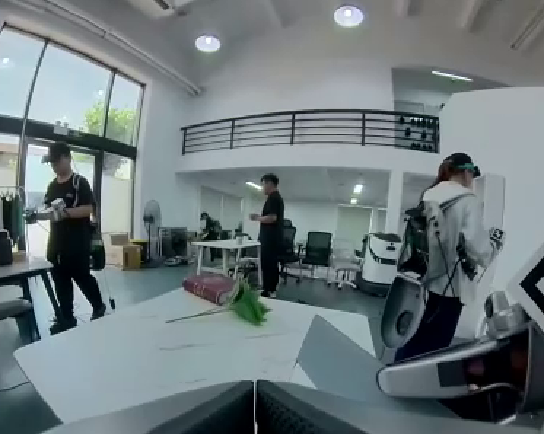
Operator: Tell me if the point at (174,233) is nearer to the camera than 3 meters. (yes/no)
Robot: No
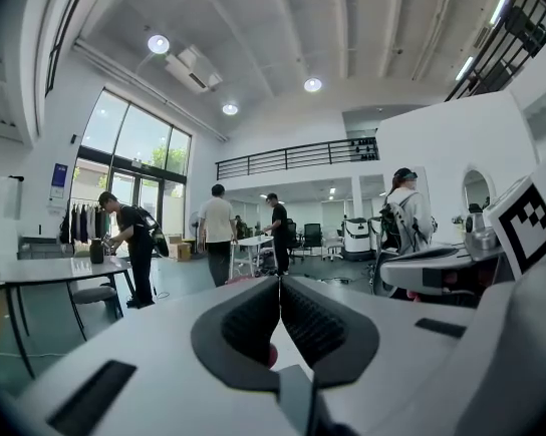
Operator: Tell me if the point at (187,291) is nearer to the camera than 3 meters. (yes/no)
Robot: Yes
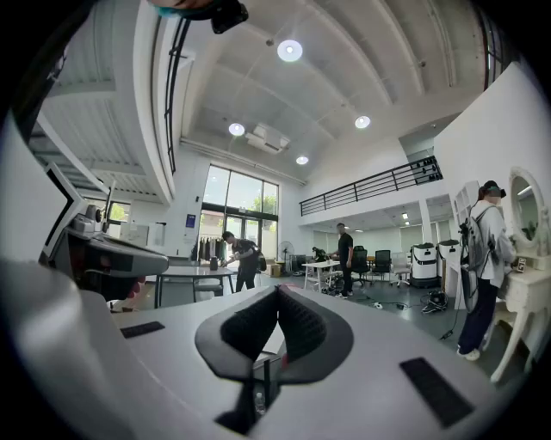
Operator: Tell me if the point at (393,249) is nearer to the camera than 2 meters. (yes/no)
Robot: No
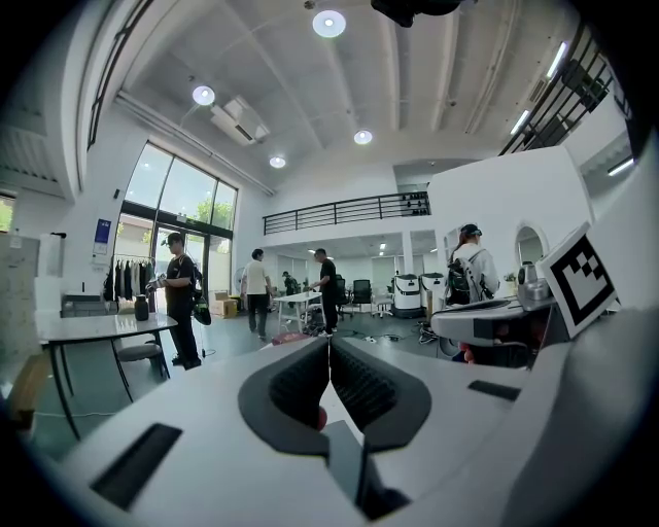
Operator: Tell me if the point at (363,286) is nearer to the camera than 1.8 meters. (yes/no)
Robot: No
